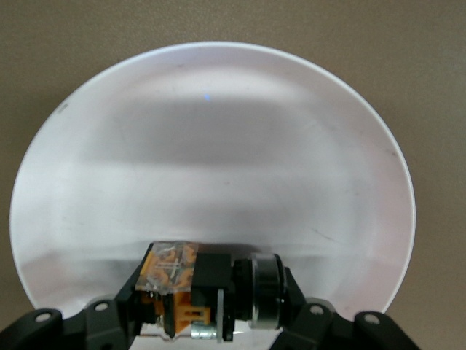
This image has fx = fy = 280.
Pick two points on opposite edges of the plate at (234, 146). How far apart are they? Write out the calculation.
True size ≈ 16.5 cm
Edges: (17, 178), (410, 181)
Size in pixels = √((410 - 17)² + (181 - 178)²) = 393 px
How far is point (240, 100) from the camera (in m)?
0.126
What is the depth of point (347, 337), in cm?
10.2
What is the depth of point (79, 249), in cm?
14.4
